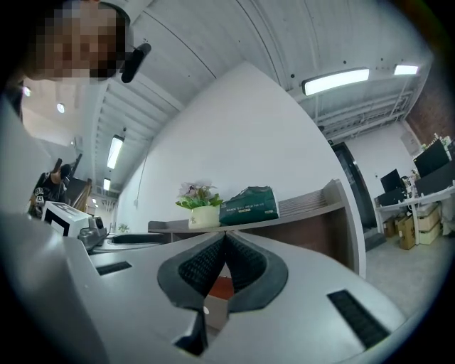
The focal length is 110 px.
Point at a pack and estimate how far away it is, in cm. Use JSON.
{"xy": [249, 205], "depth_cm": 27.1}
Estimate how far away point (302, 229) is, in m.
0.28
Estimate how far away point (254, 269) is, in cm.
6.3
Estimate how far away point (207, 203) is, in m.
0.39
